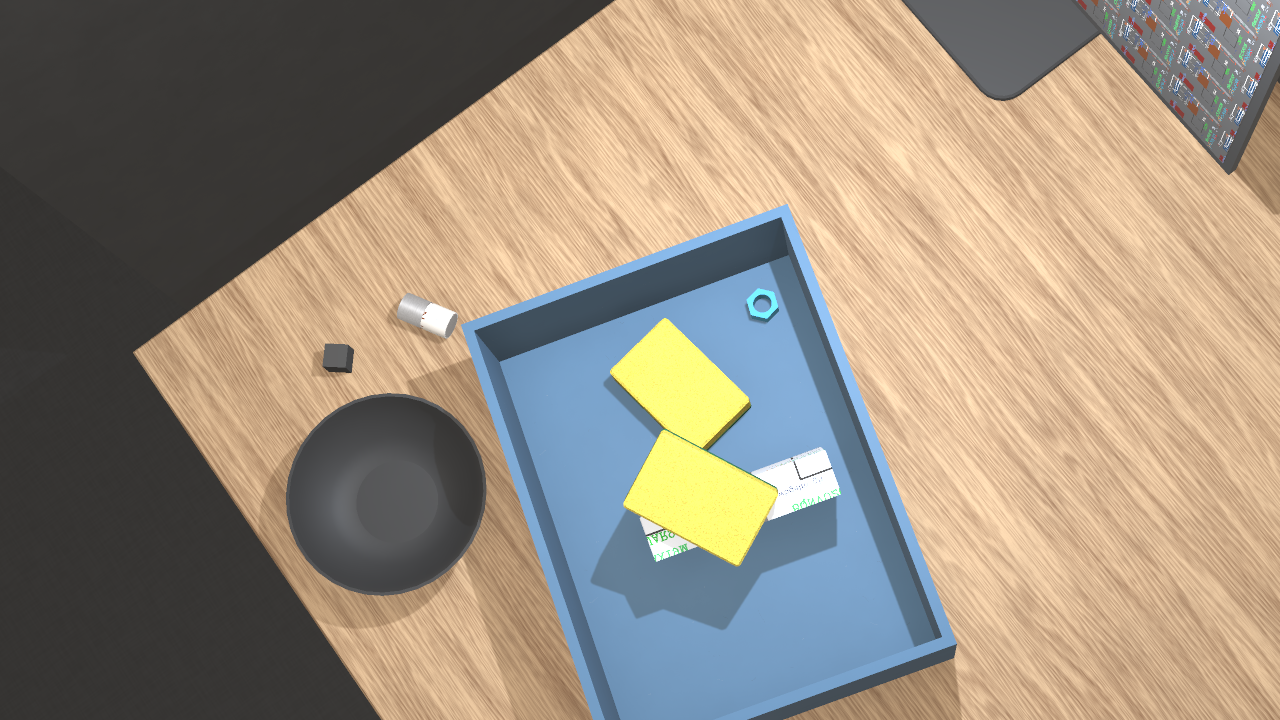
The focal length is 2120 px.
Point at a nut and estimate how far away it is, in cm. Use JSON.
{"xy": [758, 296], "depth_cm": 191.4}
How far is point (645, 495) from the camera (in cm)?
177.7
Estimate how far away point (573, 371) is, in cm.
193.0
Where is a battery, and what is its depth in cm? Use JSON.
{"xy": [427, 315], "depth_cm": 193.5}
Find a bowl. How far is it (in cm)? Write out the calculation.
Location: (386, 494)
Opposite edges: (313, 567), (458, 422)
Span in pixels = sqrt((458 - 313)^2 + (567 - 422)^2) = 205 px
Physical span: about 18.1 cm
Depth = focal length * physical span / span in pixels = 2120 * 18.1 / 205 = 187.2 cm
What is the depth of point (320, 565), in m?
1.876
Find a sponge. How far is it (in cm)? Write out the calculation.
Location: (680, 386)
Opposite edges: (637, 344), (725, 432)
Span in pixels = sqrt((725 - 637)^2 + (432 - 344)^2) = 124 px
Physical span: about 11.3 cm
Depth = focal length * physical span / span in pixels = 2120 * 11.3 / 124 = 193.2 cm
